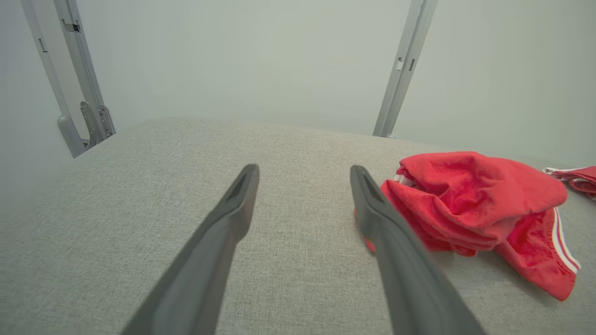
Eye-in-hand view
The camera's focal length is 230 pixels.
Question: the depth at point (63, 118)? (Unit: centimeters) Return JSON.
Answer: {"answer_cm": 65.2}

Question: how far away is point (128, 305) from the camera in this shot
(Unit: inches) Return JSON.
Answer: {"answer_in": 6.7}

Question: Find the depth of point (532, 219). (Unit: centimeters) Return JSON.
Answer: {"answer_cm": 22.9}

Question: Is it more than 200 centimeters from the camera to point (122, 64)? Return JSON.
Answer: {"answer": false}

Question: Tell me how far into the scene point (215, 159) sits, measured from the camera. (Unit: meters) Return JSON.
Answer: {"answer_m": 0.334}

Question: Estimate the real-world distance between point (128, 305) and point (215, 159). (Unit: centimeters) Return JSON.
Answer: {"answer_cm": 20.2}

